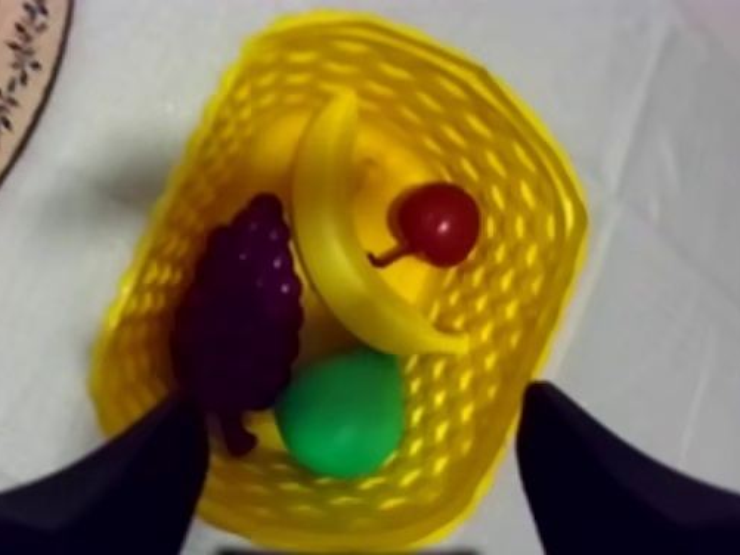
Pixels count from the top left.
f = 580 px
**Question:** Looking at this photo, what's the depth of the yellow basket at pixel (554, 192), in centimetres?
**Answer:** Approximately 26.3 cm

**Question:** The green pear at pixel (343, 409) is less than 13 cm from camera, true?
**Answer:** No

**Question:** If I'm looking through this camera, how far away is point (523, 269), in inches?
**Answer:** Approximately 11.4 in

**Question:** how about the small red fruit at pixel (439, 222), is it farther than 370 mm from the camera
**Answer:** No

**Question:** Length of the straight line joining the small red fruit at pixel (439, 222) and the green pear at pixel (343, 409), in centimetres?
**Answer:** Approximately 10.7 cm

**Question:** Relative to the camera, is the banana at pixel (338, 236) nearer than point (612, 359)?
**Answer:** Yes

